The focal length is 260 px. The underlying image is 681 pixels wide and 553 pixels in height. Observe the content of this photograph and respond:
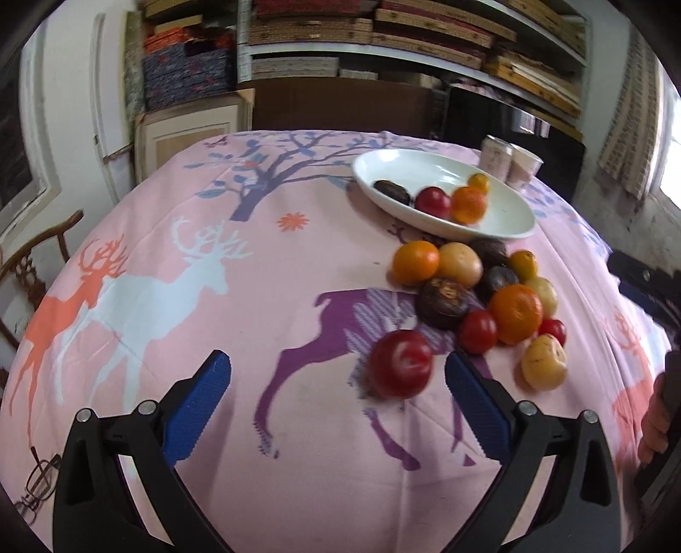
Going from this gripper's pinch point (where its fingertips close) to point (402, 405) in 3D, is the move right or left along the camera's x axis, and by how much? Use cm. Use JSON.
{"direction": "right", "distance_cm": 3.9}

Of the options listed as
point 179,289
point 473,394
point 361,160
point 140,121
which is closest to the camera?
point 473,394

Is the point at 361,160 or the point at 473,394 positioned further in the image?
the point at 361,160

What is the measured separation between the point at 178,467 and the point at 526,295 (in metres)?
0.25

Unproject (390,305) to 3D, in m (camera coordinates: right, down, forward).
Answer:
(0.041, 0.019, 0.196)

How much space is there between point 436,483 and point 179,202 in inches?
14.86

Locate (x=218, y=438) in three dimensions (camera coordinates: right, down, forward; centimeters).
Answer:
(-6.5, 8.8, 11.5)

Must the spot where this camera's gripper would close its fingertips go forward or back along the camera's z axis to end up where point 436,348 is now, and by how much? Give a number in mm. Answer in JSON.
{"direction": "forward", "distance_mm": 39}

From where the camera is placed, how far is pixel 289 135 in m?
0.51

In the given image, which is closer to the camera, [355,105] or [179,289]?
[179,289]

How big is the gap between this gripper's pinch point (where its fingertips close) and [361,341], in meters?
0.04

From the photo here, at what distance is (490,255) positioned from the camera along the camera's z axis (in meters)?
0.21

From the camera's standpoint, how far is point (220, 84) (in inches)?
36.60

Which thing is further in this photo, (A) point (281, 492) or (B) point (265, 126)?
(B) point (265, 126)

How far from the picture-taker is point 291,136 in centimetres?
50.8

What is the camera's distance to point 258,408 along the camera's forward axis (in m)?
0.13

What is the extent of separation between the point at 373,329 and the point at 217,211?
0.742 ft

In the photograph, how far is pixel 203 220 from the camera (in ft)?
0.86

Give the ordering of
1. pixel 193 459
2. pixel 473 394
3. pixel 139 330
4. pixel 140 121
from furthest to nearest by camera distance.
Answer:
pixel 140 121 > pixel 139 330 > pixel 193 459 > pixel 473 394

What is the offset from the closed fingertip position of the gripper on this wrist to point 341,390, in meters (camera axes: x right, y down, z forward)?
(0.003, 0.030, 0.015)

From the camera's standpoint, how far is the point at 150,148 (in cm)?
94.7

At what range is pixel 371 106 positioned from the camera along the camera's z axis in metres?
0.98

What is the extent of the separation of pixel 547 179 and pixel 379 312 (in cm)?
154.2

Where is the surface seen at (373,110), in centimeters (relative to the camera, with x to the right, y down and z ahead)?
(16.8, -76.0, 99.0)

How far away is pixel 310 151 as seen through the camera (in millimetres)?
435

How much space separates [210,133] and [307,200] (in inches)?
40.67

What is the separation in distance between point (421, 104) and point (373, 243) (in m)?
1.10
